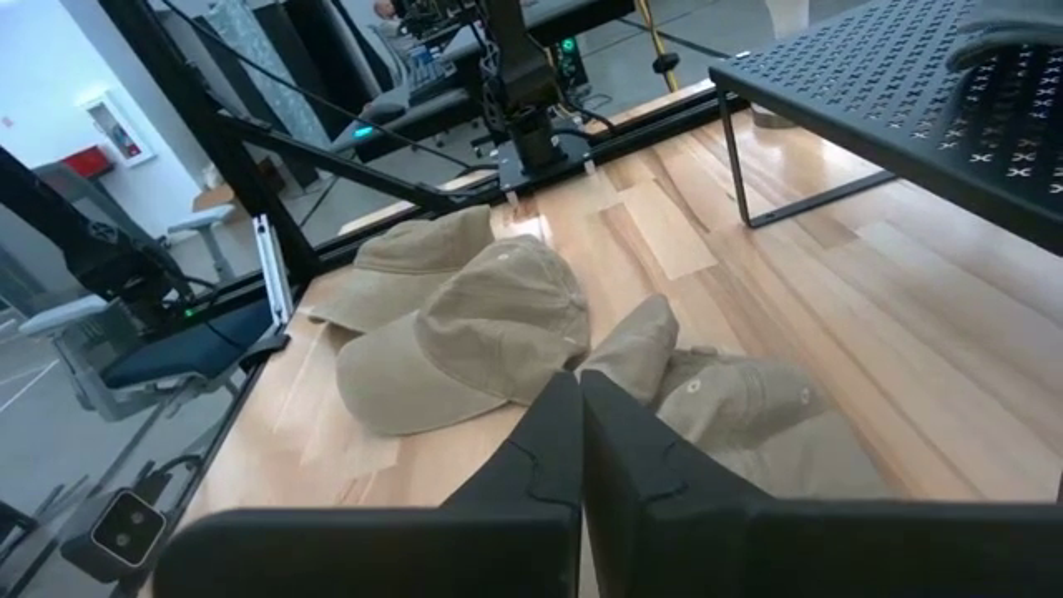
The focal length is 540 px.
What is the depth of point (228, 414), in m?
0.534
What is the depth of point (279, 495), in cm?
40.2
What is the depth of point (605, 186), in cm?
64.1
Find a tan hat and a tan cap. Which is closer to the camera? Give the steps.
Tan hat: at (467, 356), depth ≈ 38.4 cm
Tan cap: at (628, 357), depth ≈ 31.4 cm
Comparison: 31.4 < 38.4
Closer: tan cap
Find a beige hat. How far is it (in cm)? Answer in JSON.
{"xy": [748, 409], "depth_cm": 26.7}
